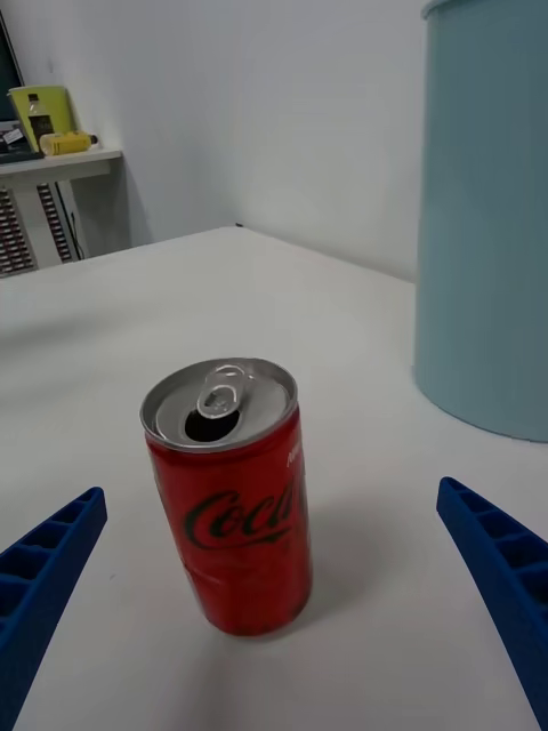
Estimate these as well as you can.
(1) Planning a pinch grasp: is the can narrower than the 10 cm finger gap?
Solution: Yes
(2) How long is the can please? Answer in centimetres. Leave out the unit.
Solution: 11.1
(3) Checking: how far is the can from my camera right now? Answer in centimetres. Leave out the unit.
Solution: 14.0
